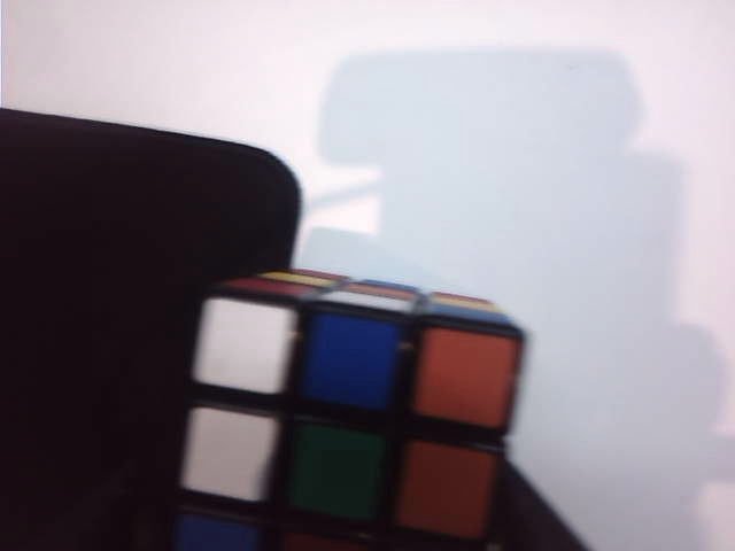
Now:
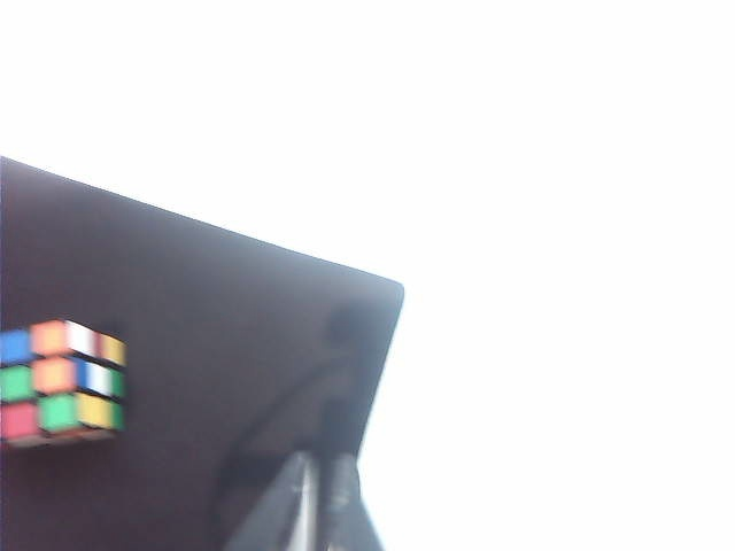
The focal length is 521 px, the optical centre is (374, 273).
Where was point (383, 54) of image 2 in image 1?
out of view
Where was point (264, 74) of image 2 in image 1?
out of view
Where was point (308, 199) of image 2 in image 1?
out of view
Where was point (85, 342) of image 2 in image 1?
out of view
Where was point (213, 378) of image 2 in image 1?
out of view
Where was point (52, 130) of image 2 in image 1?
out of view
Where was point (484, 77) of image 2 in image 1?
out of view
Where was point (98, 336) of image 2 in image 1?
out of view
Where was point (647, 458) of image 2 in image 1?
out of view
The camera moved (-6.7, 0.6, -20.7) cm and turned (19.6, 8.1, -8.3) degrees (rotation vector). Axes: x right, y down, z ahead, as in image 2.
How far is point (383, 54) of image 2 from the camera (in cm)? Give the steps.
Match in image 1: out of view, so can't triangulate
Depth by eye ≈ 40.5 cm
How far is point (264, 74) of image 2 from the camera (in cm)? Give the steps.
Match in image 1: out of view, so can't triangulate
Depth by eye ≈ 39.4 cm
